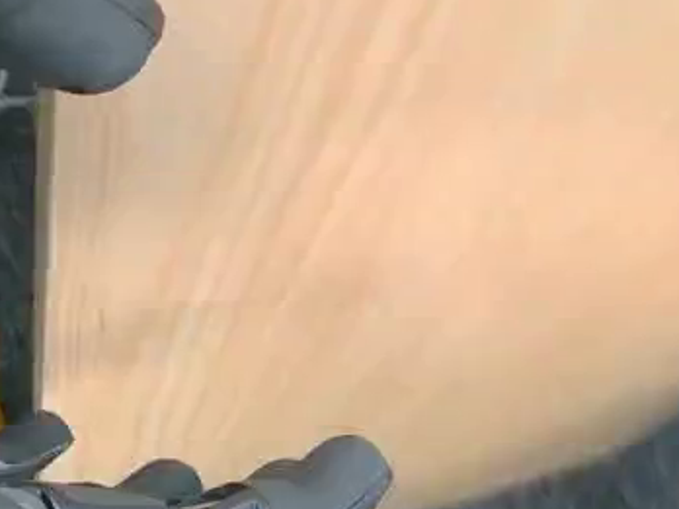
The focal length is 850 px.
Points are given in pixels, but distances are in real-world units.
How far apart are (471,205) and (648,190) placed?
0.297ft

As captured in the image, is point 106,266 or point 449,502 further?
point 449,502

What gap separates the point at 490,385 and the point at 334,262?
0.842 feet

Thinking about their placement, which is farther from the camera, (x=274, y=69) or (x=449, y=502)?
(x=449, y=502)

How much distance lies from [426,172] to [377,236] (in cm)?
3.4

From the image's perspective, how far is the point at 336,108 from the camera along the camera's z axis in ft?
0.744

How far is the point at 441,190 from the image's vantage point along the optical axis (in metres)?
0.291

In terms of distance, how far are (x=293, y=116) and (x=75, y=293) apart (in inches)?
3.37

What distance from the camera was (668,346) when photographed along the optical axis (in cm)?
61.2

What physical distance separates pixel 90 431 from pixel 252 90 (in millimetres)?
198

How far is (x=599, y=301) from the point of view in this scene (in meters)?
0.470

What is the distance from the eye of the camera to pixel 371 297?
0.344 meters

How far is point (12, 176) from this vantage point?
889 mm

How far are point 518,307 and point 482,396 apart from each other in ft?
0.448

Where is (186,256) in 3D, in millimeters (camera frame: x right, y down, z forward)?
(-47, 1, 257)

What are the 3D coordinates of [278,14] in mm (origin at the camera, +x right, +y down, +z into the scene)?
(-14, -53, 187)

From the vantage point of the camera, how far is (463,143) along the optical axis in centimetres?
27.2

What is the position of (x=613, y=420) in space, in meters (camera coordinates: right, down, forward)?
(0.225, 0.140, 0.776)

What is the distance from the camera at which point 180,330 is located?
297mm

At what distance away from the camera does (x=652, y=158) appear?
13.41 inches
